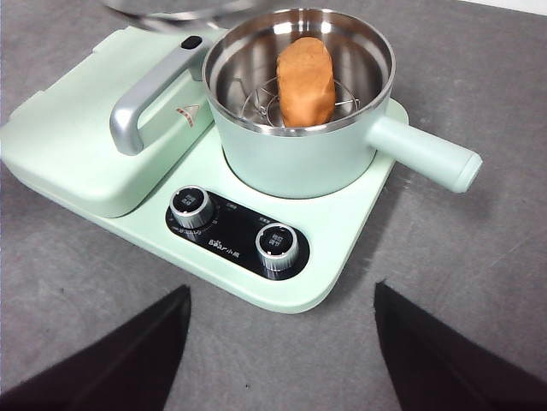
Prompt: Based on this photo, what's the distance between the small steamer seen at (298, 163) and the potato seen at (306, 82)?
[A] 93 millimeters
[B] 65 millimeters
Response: B

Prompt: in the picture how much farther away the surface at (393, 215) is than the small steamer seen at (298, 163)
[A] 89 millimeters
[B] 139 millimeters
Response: A

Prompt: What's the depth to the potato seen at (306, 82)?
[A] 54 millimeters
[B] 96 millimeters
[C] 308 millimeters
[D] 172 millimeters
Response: C

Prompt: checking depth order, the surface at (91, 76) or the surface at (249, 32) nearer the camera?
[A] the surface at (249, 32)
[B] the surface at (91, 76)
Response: A

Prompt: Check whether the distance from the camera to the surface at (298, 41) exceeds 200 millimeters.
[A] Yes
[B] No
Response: A

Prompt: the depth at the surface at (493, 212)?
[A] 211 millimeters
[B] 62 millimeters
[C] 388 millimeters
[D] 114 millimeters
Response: C

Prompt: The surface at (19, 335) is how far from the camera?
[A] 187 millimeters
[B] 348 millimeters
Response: B

